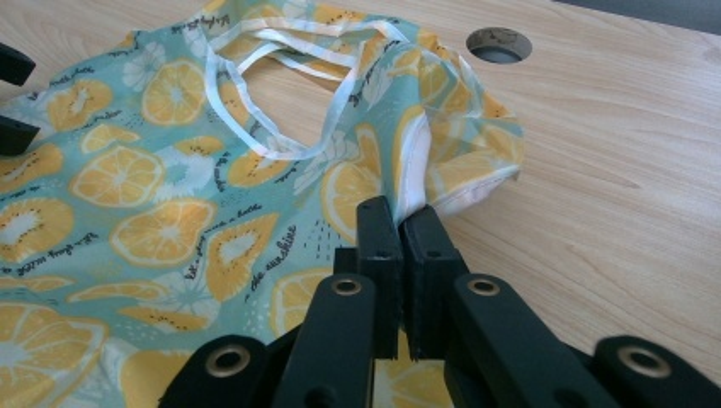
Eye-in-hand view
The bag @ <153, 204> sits 7.8 in from the camera.
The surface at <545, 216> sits 7.7 in from the camera.
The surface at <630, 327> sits 6.3 in from the camera.
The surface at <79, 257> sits 6.9 in from the camera.
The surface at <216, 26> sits 10.5 in from the camera.
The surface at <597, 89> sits 9.9 in from the camera.
